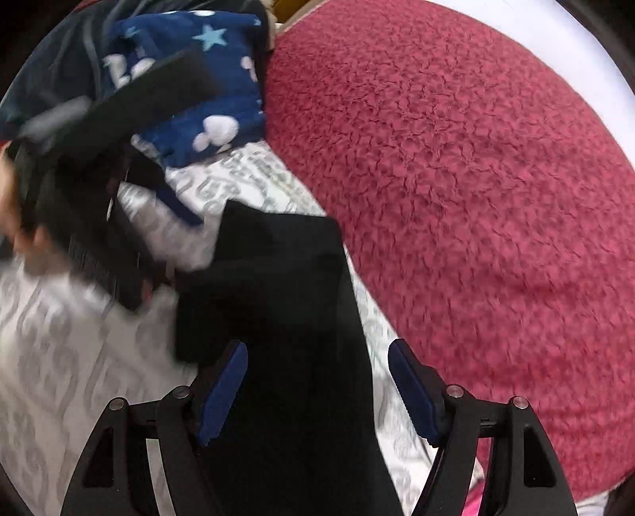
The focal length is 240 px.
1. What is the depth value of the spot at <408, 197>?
26.2 cm
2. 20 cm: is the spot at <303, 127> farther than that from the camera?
yes
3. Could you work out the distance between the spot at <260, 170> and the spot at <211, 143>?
9.4 cm
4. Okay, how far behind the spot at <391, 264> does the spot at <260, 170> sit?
6.9 cm
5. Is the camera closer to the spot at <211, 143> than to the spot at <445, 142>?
no
